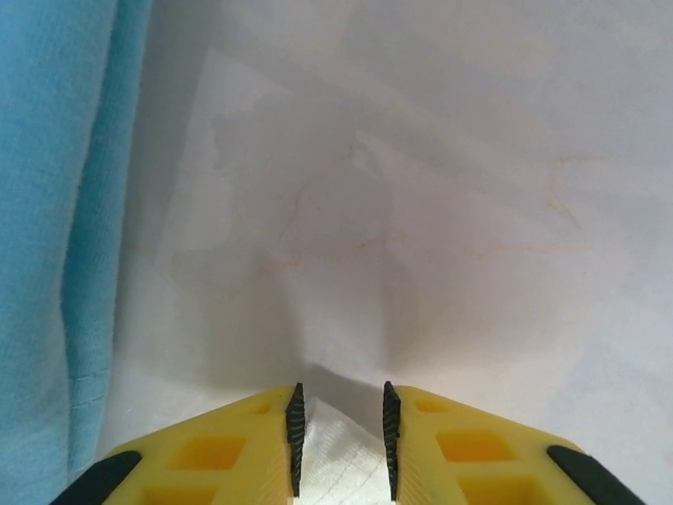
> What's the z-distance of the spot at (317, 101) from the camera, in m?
About 0.086 m
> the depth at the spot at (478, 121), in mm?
About 91 mm
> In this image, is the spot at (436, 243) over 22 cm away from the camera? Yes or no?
No
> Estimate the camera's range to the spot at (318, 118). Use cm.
About 8.7 cm
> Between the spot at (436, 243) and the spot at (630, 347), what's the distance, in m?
About 0.063 m
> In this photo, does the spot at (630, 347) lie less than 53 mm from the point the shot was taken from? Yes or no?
No
